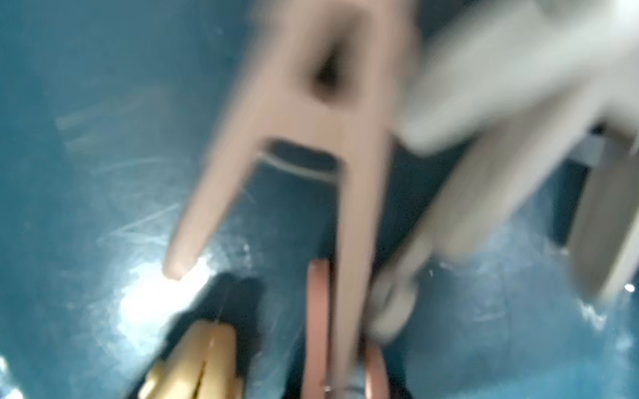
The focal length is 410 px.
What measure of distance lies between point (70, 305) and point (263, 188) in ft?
0.145

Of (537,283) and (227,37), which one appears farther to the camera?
(537,283)

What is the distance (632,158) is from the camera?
64 millimetres

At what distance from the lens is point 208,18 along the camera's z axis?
61mm

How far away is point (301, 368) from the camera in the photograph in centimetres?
9.1

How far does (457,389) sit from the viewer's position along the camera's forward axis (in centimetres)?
9.4

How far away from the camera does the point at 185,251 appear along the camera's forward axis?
0.247 feet

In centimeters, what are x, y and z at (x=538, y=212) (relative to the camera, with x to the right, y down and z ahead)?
(4.2, 0.2, 7.7)

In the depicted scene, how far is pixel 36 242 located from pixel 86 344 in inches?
0.90

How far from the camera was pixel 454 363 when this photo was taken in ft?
0.297

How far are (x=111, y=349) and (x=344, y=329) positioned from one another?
0.048m

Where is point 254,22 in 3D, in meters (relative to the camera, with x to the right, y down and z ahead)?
(-0.010, -0.025, 0.062)

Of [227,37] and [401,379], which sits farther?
[401,379]

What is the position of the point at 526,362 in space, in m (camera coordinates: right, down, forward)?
(0.046, 0.033, 0.091)

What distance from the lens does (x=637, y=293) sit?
8.4cm

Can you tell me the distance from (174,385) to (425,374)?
0.052 meters

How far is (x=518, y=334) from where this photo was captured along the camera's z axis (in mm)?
88

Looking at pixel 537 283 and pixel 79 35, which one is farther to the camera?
pixel 537 283

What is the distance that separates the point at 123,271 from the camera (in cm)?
7.9

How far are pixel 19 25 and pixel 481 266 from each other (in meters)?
0.086

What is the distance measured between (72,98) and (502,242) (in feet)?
0.258
